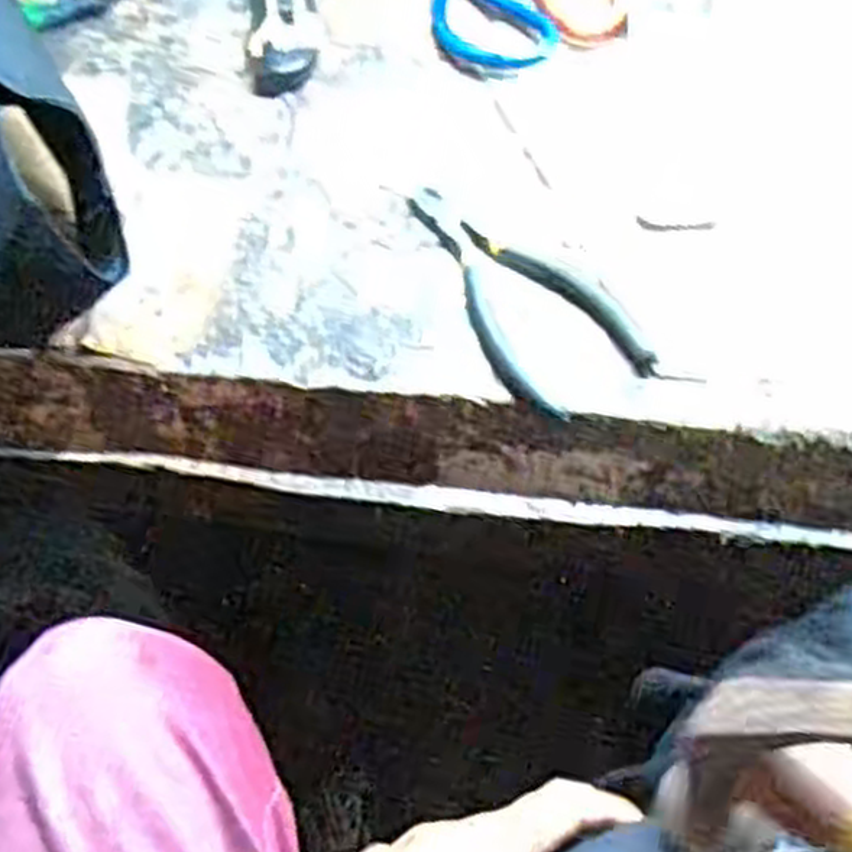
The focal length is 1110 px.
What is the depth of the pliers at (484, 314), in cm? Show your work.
Edges: (429, 189), (568, 418)
Physical span across the view ≈ 13.1 cm
Span in the image = √((568 − 429)² + (418 − 189)²) = 268 px
Depth = focal length × physical span / span in the image = 1110 × 13.1 / 268 = 54.3 cm
